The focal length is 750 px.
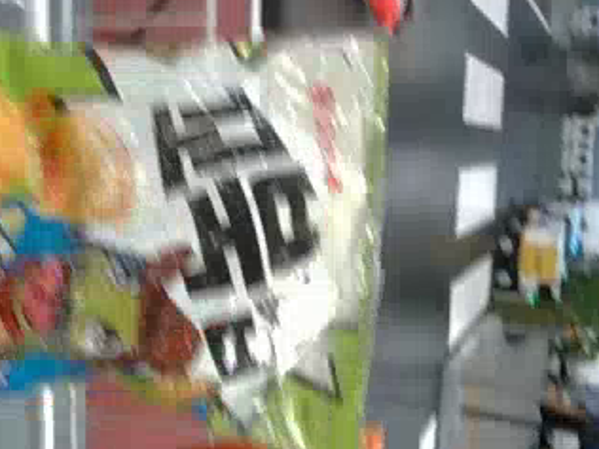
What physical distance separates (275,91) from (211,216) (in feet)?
0.191

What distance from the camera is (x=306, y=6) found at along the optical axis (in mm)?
1086

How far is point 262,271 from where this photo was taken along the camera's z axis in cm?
27.0

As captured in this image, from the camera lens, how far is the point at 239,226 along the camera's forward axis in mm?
267

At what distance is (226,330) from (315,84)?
10.3cm

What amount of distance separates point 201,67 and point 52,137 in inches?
2.50

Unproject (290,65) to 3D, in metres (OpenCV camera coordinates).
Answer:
(-0.004, -0.063, 0.293)

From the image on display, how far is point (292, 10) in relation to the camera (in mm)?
1049

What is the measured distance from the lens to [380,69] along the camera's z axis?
0.305 meters

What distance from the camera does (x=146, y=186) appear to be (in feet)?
0.838

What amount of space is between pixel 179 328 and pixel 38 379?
0.050 metres

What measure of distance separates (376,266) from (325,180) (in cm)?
4.6

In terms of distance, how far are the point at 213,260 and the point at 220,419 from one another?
6.3cm

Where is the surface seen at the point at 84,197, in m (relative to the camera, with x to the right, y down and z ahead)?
(-0.072, -0.009, 0.246)

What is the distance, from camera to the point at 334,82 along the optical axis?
0.295 m

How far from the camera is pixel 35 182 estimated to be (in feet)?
0.796

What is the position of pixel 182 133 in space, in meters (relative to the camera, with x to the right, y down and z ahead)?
(-0.042, -0.033, 0.267)

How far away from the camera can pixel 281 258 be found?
274 mm
